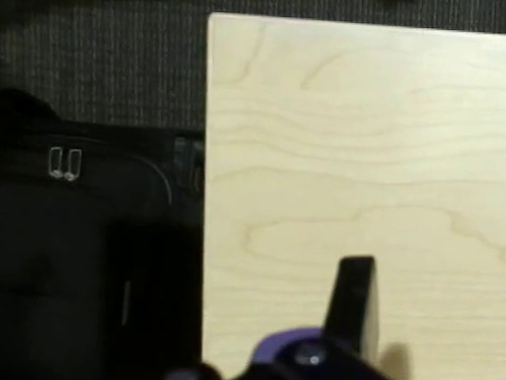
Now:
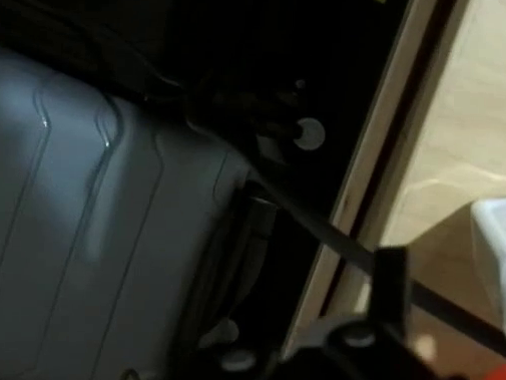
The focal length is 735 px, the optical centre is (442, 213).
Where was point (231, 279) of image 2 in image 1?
out of view
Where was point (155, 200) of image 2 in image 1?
out of view
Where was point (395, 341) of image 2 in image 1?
on the gripper
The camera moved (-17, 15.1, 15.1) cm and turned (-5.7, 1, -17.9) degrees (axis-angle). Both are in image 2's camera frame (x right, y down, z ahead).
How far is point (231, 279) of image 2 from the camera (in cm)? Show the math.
Match in image 1: out of view, so can't triangulate
Depth ≈ 90.4 cm
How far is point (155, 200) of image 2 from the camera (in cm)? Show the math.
Match in image 1: out of view, so can't triangulate
Depth ≈ 76.4 cm
